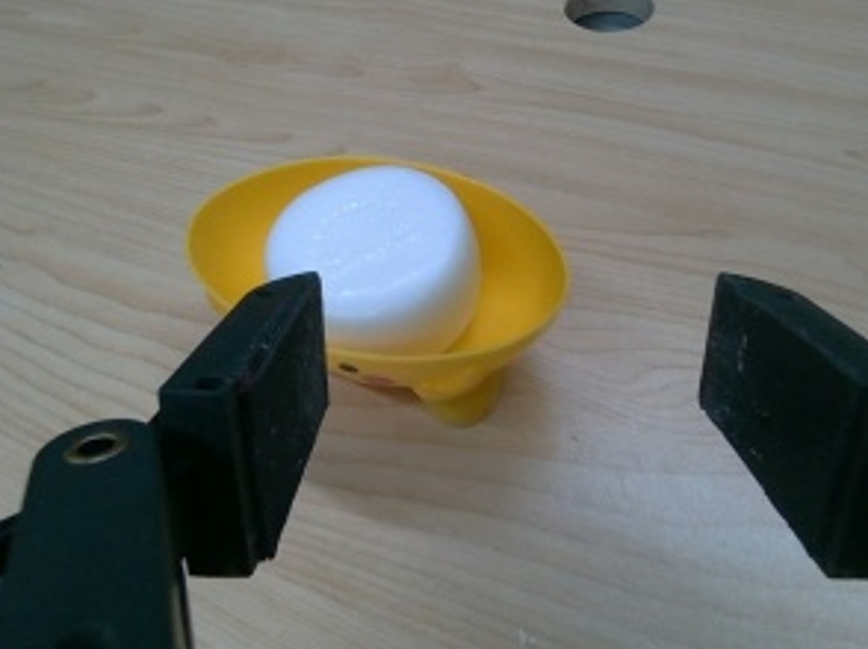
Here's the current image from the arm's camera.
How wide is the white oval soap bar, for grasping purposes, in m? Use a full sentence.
From the image, the width of the white oval soap bar is estimated at 0.063 m.

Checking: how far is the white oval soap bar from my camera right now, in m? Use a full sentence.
Seen from the camera, the white oval soap bar lies at a depth of 0.194 m.

